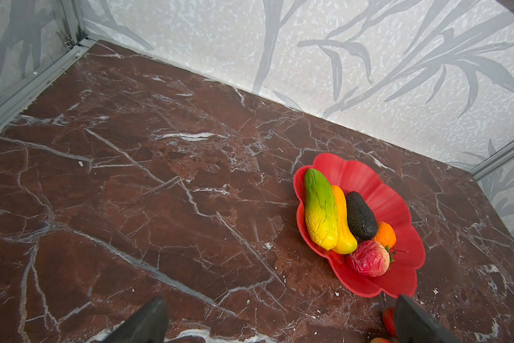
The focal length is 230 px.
Aligning the TCP with the strawberry-like fruit near (386, 317) requires a shift to the right.
The red scalloped fruit bowl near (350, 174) lies ahead of the gripper tips, along the gripper axis, by 360 mm.
In the pointing direction, the distance still to close between the jaws and the strawberry-like fruit near (386, 317) is 160 mm.
Taken left-right from the claw, the red scalloped fruit bowl is located 149 mm right.
